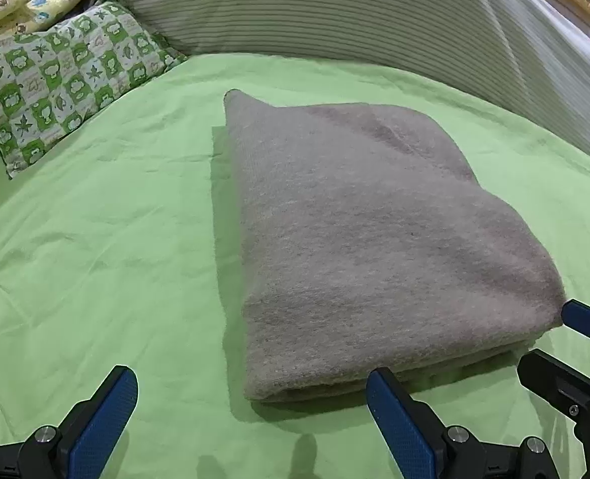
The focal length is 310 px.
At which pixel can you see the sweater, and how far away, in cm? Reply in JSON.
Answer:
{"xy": [378, 248], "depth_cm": 16.7}

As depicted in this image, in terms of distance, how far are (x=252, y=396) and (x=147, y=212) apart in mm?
186

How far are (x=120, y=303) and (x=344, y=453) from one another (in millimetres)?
170

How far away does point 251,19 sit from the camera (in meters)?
0.435

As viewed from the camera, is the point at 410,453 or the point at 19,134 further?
the point at 19,134

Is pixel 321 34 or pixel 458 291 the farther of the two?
pixel 321 34

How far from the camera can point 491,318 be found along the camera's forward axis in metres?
0.149

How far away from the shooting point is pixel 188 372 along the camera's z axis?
158 mm

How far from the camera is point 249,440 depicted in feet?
0.441

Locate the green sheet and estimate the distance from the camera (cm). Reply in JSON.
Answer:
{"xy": [82, 258], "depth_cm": 20.6}

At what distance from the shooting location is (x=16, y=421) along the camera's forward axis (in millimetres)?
106

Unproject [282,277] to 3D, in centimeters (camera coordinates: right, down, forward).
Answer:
(-0.6, 1.9, 15.4)

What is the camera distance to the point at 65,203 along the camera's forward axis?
24.7cm

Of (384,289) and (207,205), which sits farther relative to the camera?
(207,205)

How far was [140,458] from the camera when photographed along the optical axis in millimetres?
117

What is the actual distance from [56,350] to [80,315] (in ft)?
0.103

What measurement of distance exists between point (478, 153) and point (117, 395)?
44.2cm

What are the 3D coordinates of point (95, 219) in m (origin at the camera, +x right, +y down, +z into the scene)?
(-0.175, -0.023, 0.235)

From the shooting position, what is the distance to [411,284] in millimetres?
156
